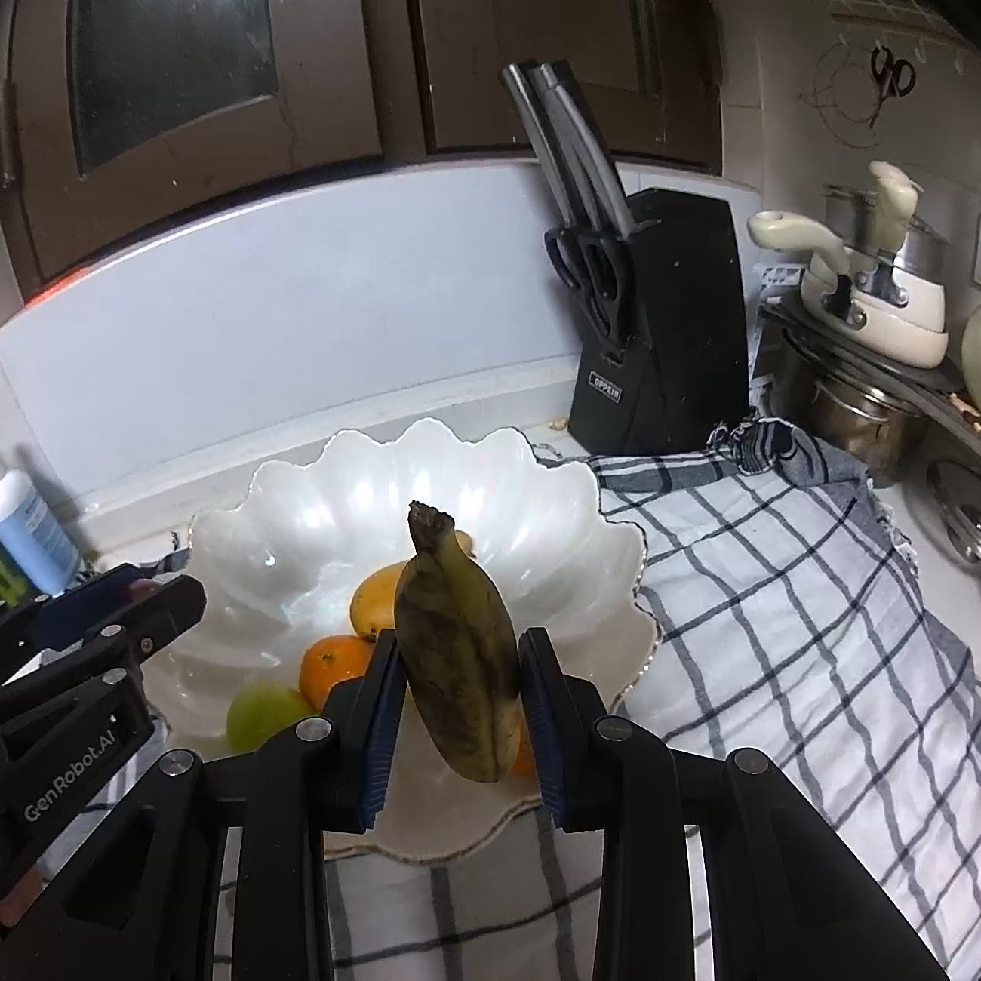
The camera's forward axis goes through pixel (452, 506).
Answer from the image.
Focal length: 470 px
Q: In the camera's frame, with x right, y down, z forward, what is the (x, y, z) position of the overripe banana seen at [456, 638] in cm?
A: (-0.1, 2.6, 9.8)
